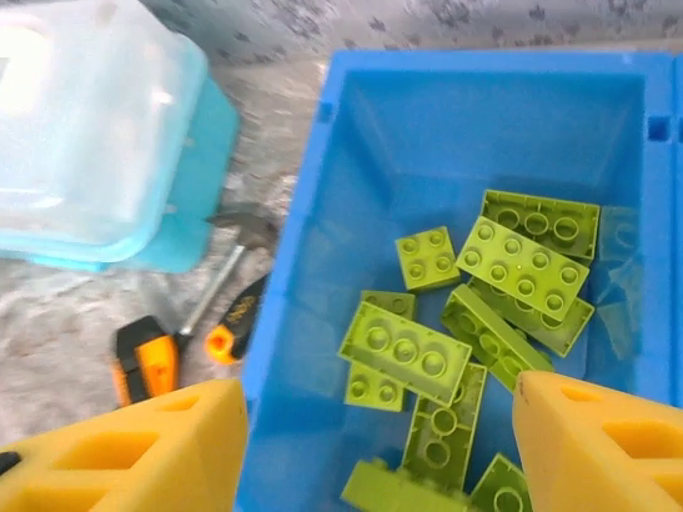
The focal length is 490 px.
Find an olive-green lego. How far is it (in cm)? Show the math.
Pixel: (437, 452)
Edge pixels: (413, 415), (475, 429)
Apparent size = sqrt((475 - 413)**2 + (429 - 415)**2) = 64 px
True size ~ 3.2 cm
Depth = focal length * true size / apparent size = 490 * 3.2 / 64 = 24.5 cm
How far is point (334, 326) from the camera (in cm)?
25.2
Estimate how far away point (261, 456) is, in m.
0.193
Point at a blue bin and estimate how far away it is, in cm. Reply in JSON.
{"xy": [417, 130], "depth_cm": 27.3}
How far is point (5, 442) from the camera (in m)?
0.333
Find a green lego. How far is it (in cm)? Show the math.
Pixel: (501, 256)
Edge pixels: (466, 241), (574, 295)
Apparent size = sqrt((574 - 466)**2 + (295 - 241)**2) = 121 px
True size ~ 6.3 cm
Depth = focal length * true size / apparent size = 490 * 6.3 / 121 = 25.5 cm
